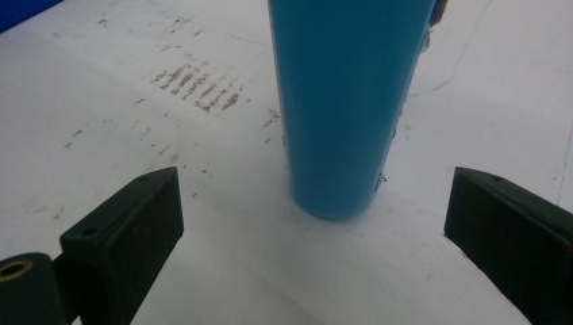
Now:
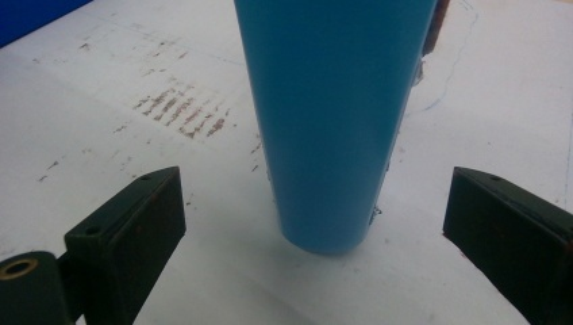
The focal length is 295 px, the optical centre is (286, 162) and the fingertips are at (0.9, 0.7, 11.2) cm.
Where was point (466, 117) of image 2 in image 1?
[473, 98]
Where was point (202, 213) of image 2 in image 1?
[216, 180]
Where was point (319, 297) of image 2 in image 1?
[324, 259]
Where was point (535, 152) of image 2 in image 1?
[538, 133]
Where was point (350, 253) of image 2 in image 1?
[355, 219]
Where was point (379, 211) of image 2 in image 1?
[384, 179]
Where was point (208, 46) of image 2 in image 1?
[223, 24]
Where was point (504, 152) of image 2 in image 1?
[507, 132]
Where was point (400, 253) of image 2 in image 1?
[402, 223]
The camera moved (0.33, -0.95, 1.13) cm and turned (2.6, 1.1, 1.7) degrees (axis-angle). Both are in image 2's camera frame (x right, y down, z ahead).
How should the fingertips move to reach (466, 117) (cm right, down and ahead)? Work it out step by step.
In image 1: (473, 98)
Lens distortion: small
With the camera's turn undone = (473, 98) rotated by (-2.6, -1.1, -1.7) degrees = (462, 107)
Shift in y = 107 - 117 = -10 px
Pixels from centre = 107 - 162 = -55 px
Depth = (focal length * move down - pixels from centre * move ahead) / shift = (295 * (-0.95) - (-55) * 1.13) / (-10) = (-280.25 - (-62.15)) / (-10) = -218.1 / (-10) = 21.8 cm
Right of the camera ~ 13.5 cm
Down from the camera ~ -3.4 cm
Offset = (right, down, depth) - fingertips = (13.5, -3.4, 21.8) - (0.9, 0.7, 11.2) = (12.6, -4.1, 10.6) cm
If I closed now, would that point be between the fingertips? no
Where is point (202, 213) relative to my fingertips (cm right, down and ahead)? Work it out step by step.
In image 1: (216, 180)
Lens distortion: small
With the camera's turn undone = (216, 180) rotated by (-2.6, -1.1, -1.7) degrees = (210, 196)
Shift in y = 196 - 213 = -17 px
Pixels from centre = 196 - 162 = 34 px
Depth = (focal length * move down - pixels from centre * move ahead) / shift = (295 * (-0.95) - 34 * 1.13) / (-17) = (-280.25 - 38.42) / (-17) = -318.67 / (-17) = 18.7 cm
Right of the camera = (x - centre x) * depth / focal length = (202 - 286) * 18.7 / 295 = -5.3 cm
Down from the camera = (y - centre y) * depth / focal length = (213 - 162) * 18.7 / 295 = 3.2 cm
Offset = (right, down, depth) - fingertips = (-5.3, 3.2, 18.7) - (0.9, 0.7, 11.2) = (-6.2, 2.5, 7.5) cm
If I closed now, would that point be between the fingertips? no
